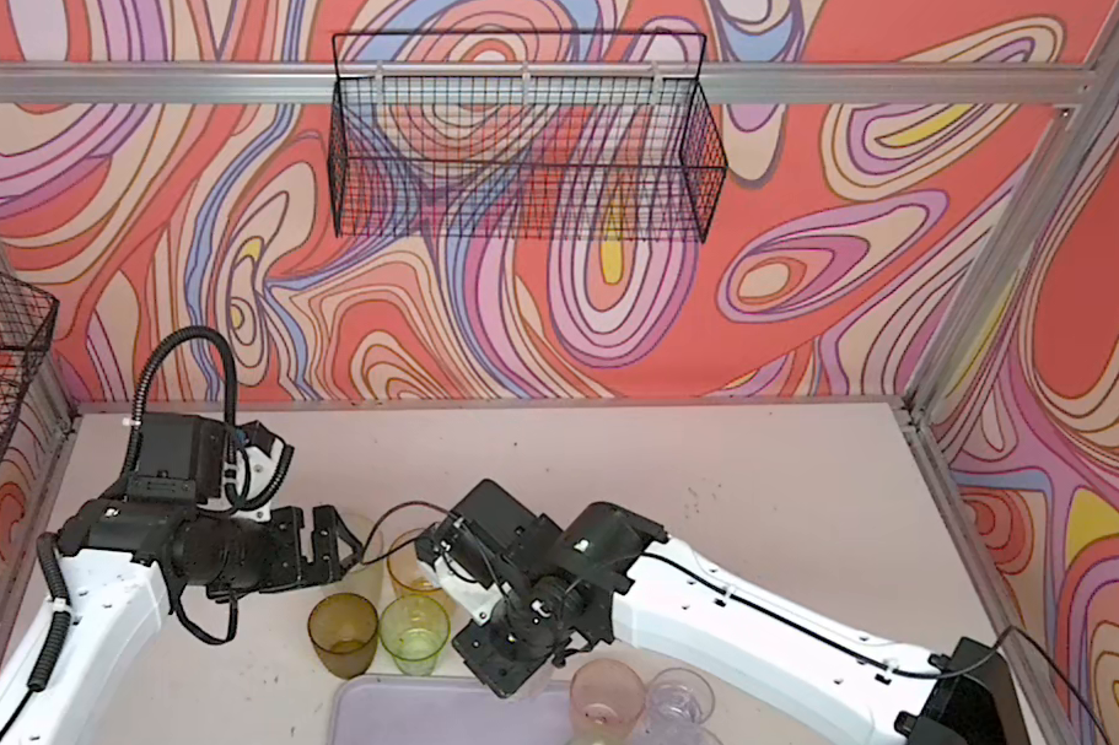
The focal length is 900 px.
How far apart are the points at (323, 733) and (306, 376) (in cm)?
51.5
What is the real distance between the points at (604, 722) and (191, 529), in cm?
51.4
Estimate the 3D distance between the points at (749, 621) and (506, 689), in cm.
24.9
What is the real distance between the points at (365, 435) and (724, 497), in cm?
48.8
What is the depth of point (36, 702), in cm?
47.4
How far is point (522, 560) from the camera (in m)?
0.630
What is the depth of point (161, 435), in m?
0.654
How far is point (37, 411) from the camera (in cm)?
122.0
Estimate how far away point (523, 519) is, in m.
0.649
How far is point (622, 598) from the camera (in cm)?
55.7
